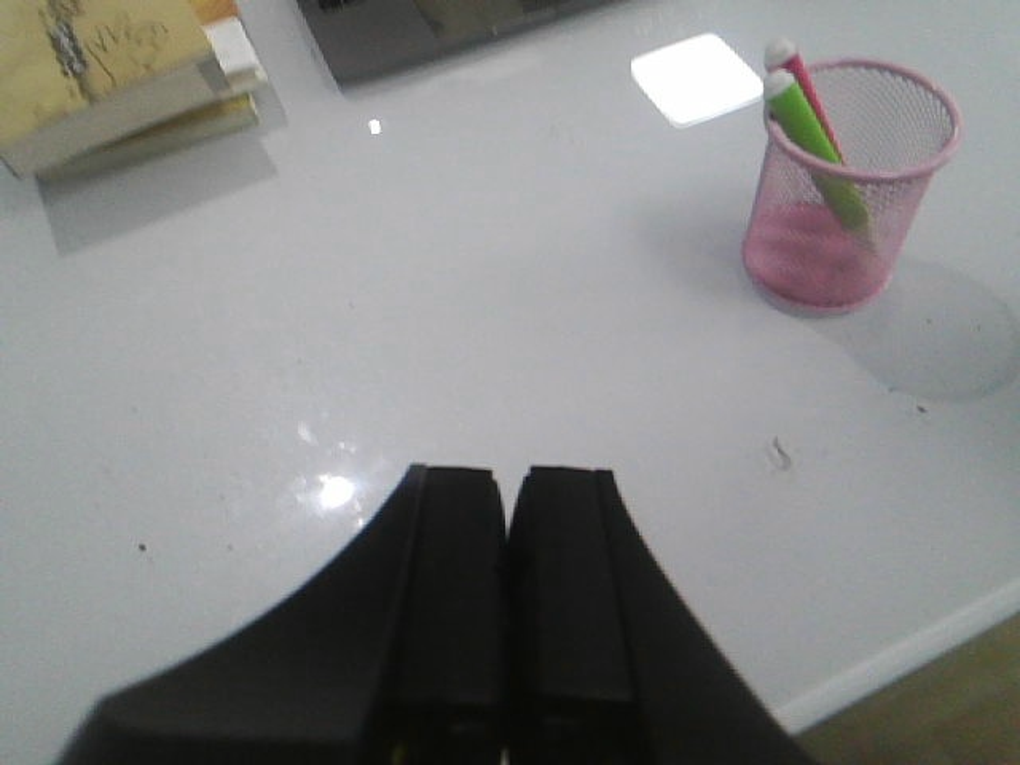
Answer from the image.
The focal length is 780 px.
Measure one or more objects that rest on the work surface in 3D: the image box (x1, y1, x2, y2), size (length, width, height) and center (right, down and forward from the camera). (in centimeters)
1. pink mesh pen holder: [743, 59, 959, 314], [8.6, 7.4, 9.9], [17.4, -9.7, 40.5] cm

